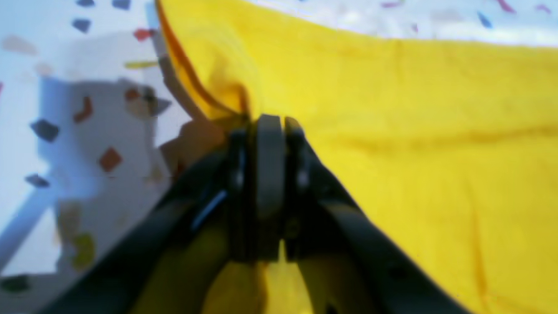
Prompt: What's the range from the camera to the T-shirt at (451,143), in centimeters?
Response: The camera is 16.1 centimeters from the T-shirt at (451,143).

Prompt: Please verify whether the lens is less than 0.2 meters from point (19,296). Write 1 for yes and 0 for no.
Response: 1

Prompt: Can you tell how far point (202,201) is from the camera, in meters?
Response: 0.083 meters or so.

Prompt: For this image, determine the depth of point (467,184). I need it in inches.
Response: 6.3 inches or so.

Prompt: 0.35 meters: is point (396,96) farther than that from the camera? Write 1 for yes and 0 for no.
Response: 0

